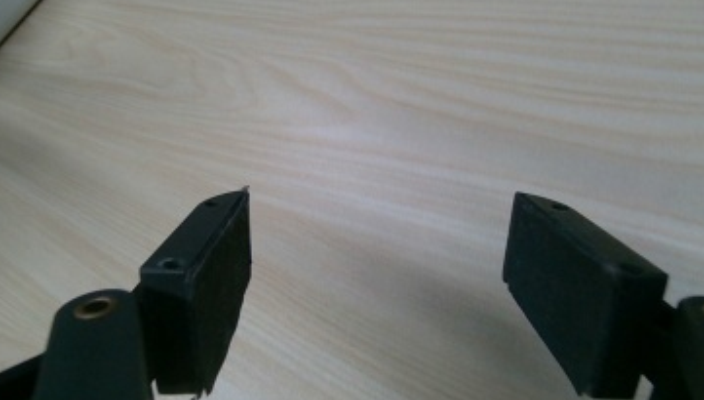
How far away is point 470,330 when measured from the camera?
0.139 meters

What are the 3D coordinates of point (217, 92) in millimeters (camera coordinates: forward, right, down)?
(228, -74, -59)

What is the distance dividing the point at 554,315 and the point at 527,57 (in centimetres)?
12.8

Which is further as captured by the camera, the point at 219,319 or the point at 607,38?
the point at 607,38

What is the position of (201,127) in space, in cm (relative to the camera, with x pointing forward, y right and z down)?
(22.0, -8.0, -3.8)

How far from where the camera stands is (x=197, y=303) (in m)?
0.068

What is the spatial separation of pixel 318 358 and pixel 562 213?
0.098 m

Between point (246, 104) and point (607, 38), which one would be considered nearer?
point (607, 38)

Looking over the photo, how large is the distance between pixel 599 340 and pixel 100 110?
283 mm

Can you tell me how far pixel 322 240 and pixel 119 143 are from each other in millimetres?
147

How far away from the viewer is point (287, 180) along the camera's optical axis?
0.188m

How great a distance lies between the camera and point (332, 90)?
202 mm

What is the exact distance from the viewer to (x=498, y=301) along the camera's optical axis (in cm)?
14.0

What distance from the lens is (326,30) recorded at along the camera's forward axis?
0.222 m

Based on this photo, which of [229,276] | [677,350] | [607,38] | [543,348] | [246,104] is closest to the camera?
[677,350]

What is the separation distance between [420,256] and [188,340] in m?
0.101

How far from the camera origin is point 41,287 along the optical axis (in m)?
0.207

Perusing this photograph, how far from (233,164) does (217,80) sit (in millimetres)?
61

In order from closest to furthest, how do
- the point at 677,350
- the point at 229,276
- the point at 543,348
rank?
the point at 677,350 < the point at 229,276 < the point at 543,348

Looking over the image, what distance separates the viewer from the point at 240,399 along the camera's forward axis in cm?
15.2

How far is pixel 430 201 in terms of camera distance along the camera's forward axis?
163 millimetres

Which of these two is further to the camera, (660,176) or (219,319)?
(660,176)

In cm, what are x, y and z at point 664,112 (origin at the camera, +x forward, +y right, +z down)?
(15.0, 10.8, -3.1)
